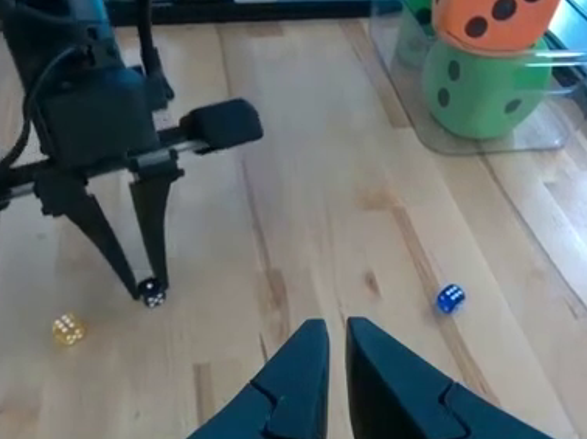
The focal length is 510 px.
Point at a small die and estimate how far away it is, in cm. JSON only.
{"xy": [451, 297], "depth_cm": 34.1}
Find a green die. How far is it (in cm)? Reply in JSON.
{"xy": [482, 90], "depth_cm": 42.2}
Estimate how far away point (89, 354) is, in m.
0.311
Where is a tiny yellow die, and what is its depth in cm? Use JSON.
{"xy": [69, 326], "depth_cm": 31.7}
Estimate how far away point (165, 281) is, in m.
0.318
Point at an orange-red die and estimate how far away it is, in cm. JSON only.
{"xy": [493, 17], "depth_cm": 37.3}
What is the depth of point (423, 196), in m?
0.417
